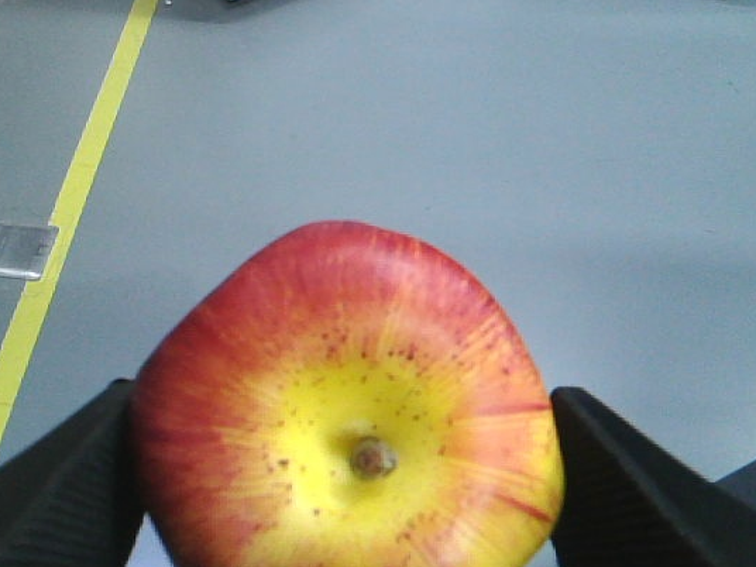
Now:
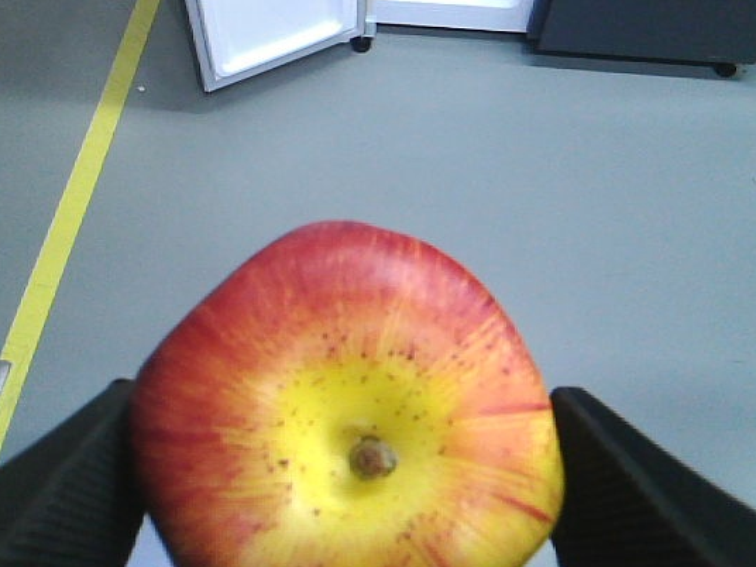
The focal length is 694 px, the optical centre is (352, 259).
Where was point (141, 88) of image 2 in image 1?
[168, 1]
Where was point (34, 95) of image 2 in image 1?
[70, 6]
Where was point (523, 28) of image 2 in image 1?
out of view
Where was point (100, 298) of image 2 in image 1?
[137, 176]
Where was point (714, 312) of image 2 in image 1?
[690, 192]
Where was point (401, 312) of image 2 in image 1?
moved
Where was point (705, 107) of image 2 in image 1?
[688, 22]
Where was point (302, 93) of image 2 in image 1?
[317, 7]
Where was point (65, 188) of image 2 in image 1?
[101, 84]
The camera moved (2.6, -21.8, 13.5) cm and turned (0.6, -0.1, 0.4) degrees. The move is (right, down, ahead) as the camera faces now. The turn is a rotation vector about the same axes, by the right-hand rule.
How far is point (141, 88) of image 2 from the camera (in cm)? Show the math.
In image 1: (168, 1)
Lens distortion: small
With the camera's turn undone = (168, 1) rotated by (-0.6, 0.1, -0.4) degrees = (168, 11)
Parallax in y = 11 - 88 = -77 px
Pixels from centre = 11 - 259 = -248 px
Depth = (focal length · move down - pixels from centre · move ahead) / parallax = (694 · (-21.8) - (-248) · 13.5) / (-77) = (-15129.2 - (-3348)) / (-77) = -11781.2 / (-77) = 153.0 cm
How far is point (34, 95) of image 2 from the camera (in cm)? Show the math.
In image 1: (70, 6)
Lens distortion: small
With the camera's turn undone = (70, 6) rotated by (-0.6, 0.1, -0.4) degrees = (71, 16)
Parallax in y = 16 - 95 = -79 px
Pixels from centre = 16 - 259 = -243 px
Depth = (focal length · move down - pixels from centre · move ahead) / parallax = (694 · (-21.8) - (-243) · 13.5) / (-79) = (-15129.2 - (-3280.5)) / (-79) = -11848.7 / (-79) = 150.0 cm
